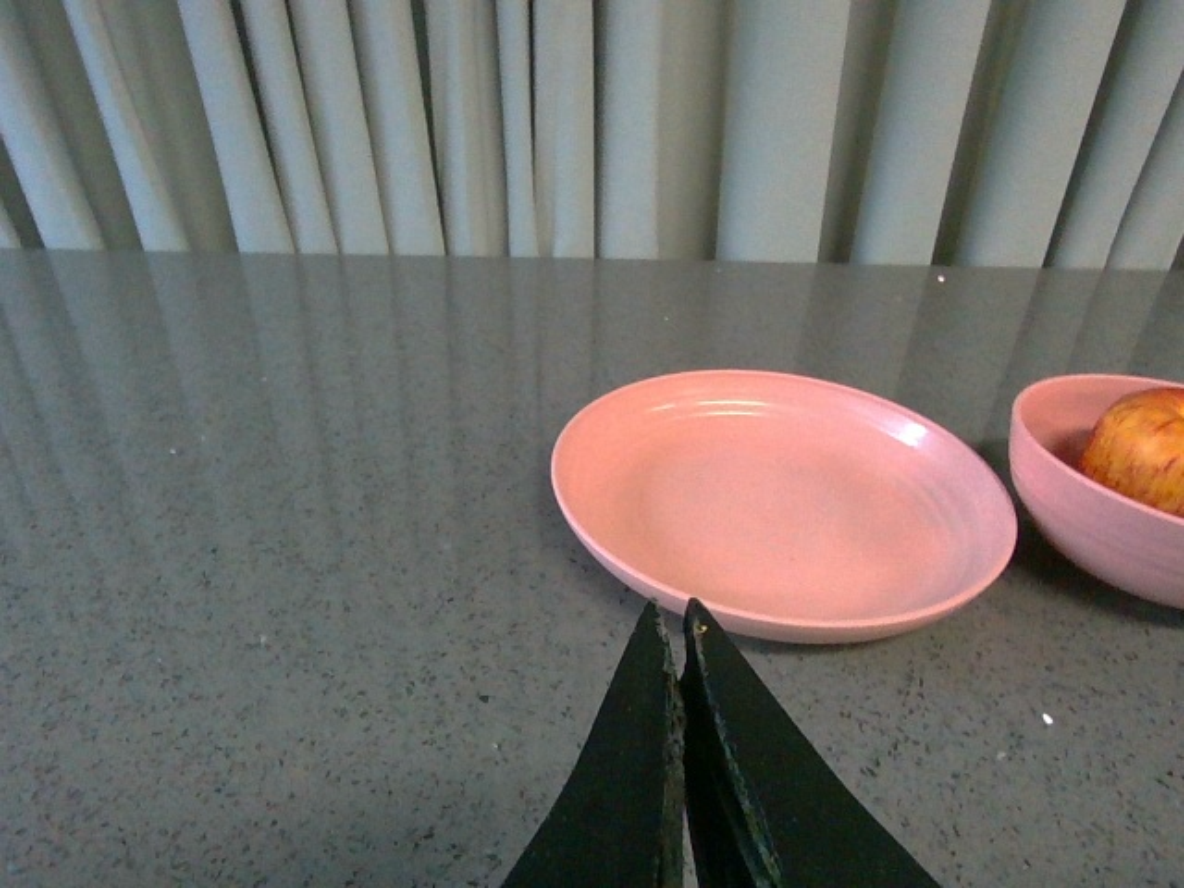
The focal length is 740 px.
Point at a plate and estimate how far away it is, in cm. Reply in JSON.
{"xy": [800, 504], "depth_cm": 33.9}
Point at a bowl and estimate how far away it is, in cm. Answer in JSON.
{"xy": [1116, 537], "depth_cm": 26.0}
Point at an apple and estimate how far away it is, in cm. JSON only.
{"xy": [1133, 454], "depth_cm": 29.4}
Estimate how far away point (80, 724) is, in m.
0.23
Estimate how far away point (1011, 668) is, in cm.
26.2
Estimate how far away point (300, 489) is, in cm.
35.2
